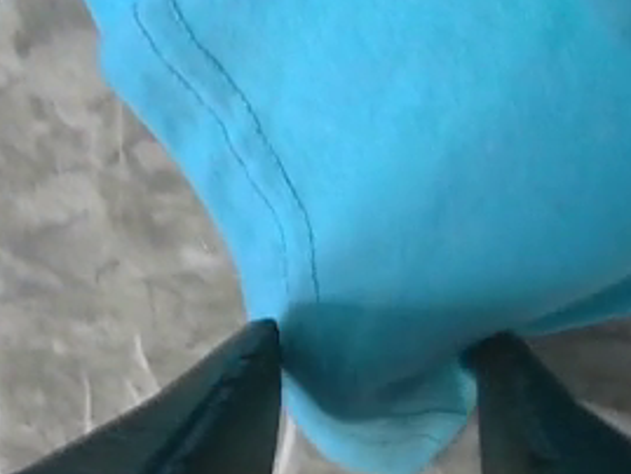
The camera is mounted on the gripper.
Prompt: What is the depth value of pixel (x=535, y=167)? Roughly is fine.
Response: 12 centimetres

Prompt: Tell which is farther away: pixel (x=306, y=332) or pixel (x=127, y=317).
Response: Pixel (x=127, y=317)

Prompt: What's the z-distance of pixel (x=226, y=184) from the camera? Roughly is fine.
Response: 15 centimetres

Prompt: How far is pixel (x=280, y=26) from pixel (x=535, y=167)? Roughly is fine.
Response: 4 centimetres

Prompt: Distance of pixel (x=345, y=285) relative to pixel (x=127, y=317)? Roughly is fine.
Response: 7 centimetres

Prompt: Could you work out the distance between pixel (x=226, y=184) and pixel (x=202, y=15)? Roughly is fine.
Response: 3 centimetres

